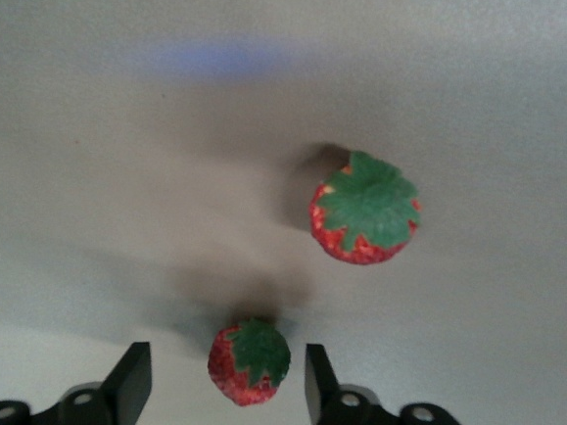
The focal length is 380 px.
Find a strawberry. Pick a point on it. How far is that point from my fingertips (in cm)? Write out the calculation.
Where the fingertips would meet: at (231, 360), depth ≈ 16.4 cm
Strawberry: at (250, 354), depth ≈ 14.6 cm
Forward = object depth − fingertip depth = 14.6 − 16.4 = -1.8 cm
Right of the fingertips ≈ 0.9 cm
Down from the fingertips ≈ -0.9 cm
Total distance = √(forward² + right² + down²) = √((-1.8)² + 0.9² + (-0.9)²) = 2.2 cm
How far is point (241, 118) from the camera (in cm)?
11.7
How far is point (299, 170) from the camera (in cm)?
12.5
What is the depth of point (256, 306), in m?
0.157
